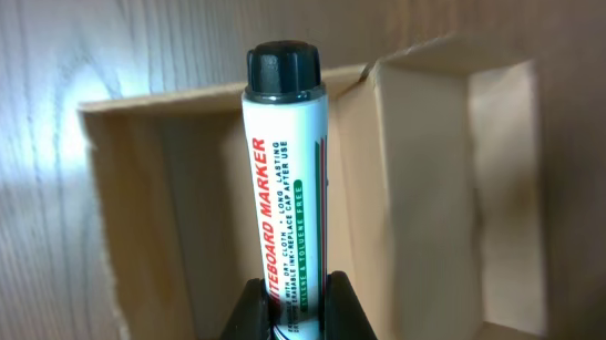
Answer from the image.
Q: The spot at pixel 525,63 vs the spot at pixel 357,80: is the first one nearer the camera? Answer yes or no.
A: No
Q: At what distance from the camera does the spot at pixel 538,168 appear?
A: Looks like 275 mm.
Q: From where this photo was taken, how far away is the spot at pixel 478,48?
A: Approximately 263 mm.
Q: I'd like the distance from the camera to the spot at pixel 496,162.
A: I'd estimate 272 mm.
Q: how far away is the spot at pixel 496,162 from the spot at pixel 357,80
A: I get 157 mm.
Q: What's the distance to the spot at pixel 523,286 from the camera position?
A: Roughly 282 mm.
